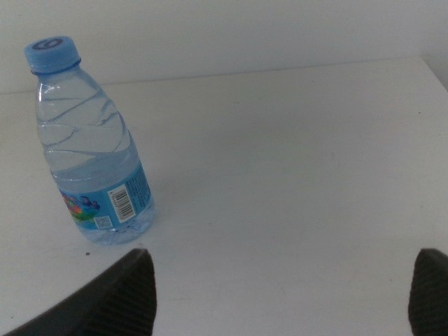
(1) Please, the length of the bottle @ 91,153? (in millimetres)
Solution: 164 mm
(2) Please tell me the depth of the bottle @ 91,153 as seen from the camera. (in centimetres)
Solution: 30.5 cm
